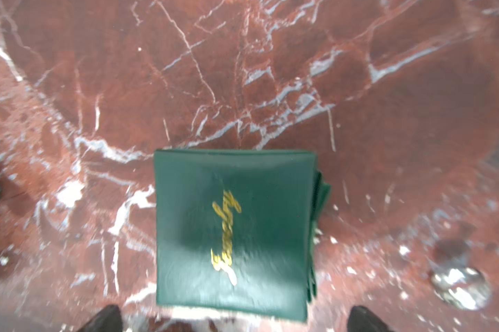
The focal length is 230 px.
The green Jewelry box at (241, 202) lies at roughly 0.121 metres from the camera.
The span of the green Jewelry box at (241, 202) from edge to edge is 0.084 metres.
